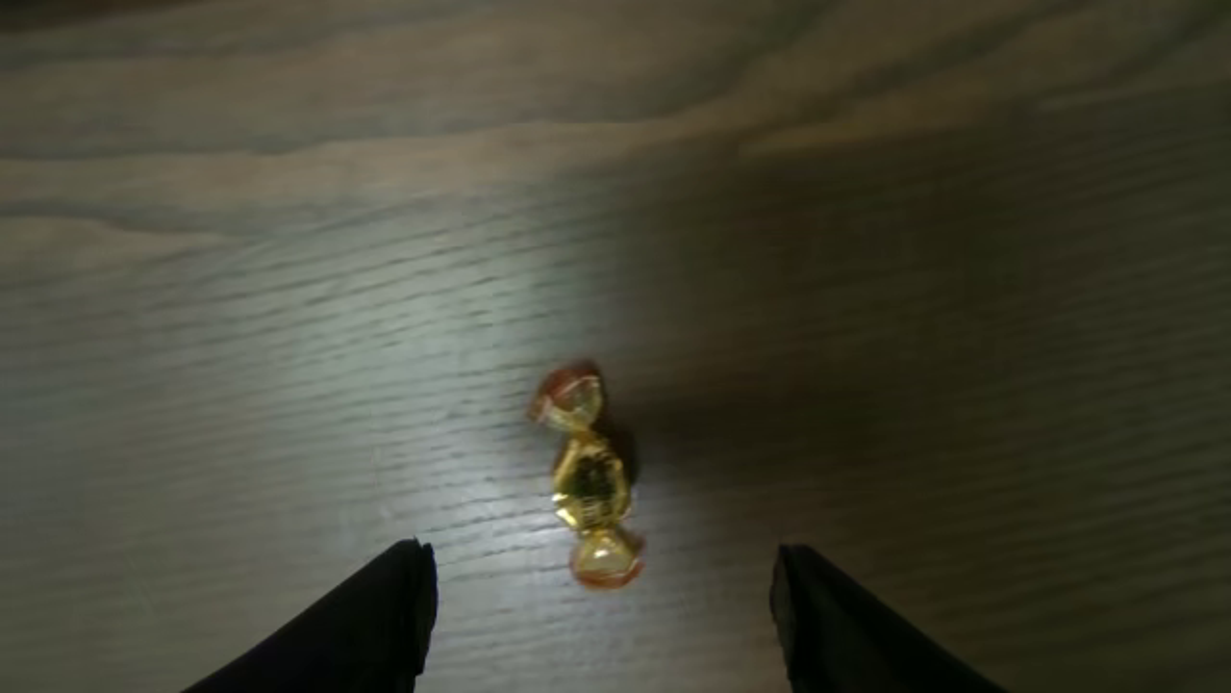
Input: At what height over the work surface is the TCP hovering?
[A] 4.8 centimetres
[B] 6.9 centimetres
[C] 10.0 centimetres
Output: [B]
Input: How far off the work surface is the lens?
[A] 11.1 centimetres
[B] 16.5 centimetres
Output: [B]
